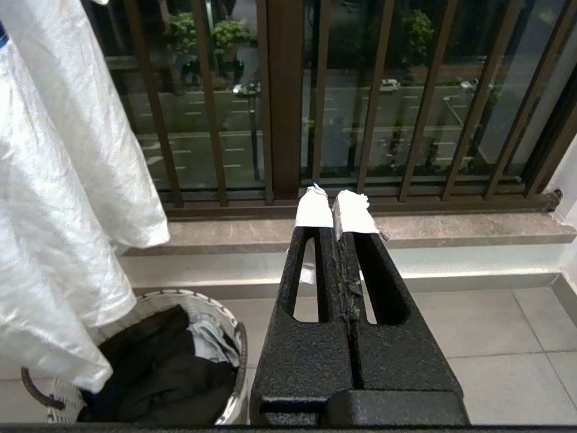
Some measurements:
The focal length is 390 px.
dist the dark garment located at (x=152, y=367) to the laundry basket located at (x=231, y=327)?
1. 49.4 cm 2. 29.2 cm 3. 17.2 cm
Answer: 3
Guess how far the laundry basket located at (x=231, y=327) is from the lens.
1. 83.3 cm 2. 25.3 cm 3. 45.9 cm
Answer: 1
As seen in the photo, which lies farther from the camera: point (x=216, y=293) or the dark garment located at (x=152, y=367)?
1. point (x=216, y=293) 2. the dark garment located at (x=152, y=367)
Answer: 1
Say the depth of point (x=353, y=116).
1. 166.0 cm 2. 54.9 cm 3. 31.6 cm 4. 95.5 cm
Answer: 4
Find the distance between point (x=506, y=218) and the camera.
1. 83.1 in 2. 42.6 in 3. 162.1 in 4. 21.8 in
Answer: 2
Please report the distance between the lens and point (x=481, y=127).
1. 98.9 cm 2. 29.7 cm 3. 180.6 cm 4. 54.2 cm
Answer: 1
